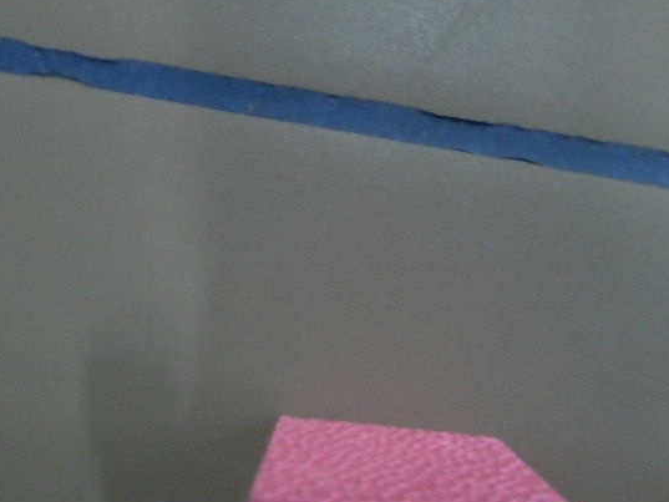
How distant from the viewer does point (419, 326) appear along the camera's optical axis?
0.527ft

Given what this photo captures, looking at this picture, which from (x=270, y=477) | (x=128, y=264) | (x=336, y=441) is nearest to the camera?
(x=270, y=477)

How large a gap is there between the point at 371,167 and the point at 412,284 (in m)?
0.035

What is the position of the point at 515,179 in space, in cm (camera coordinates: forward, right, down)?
(16.3, 5.0, -2.0)

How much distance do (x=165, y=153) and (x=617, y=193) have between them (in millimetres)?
127

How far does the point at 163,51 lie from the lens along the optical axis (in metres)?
0.165

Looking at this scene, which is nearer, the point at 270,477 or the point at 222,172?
the point at 270,477

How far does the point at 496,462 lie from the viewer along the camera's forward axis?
14.0 cm

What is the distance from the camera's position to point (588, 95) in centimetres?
16.5

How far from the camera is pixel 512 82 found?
16.5 cm

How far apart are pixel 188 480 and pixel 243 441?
0.73 inches

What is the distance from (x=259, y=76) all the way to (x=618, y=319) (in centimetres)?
12.1

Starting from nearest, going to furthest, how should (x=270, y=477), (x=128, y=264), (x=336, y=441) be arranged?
1. (x=270, y=477)
2. (x=336, y=441)
3. (x=128, y=264)

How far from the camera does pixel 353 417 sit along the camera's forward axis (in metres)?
0.159

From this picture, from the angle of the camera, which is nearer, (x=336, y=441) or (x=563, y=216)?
(x=336, y=441)

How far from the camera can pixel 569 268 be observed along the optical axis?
0.531ft

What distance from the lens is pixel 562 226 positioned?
0.533ft

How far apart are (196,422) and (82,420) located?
0.032 metres

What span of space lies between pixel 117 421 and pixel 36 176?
0.241 feet

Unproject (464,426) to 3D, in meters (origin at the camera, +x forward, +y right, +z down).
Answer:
(0.159, 0.036, 0.048)

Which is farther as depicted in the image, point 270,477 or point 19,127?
point 19,127

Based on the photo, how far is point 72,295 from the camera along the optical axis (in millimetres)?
160

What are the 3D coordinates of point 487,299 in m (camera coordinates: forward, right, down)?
(0.161, 0.042, 0.014)
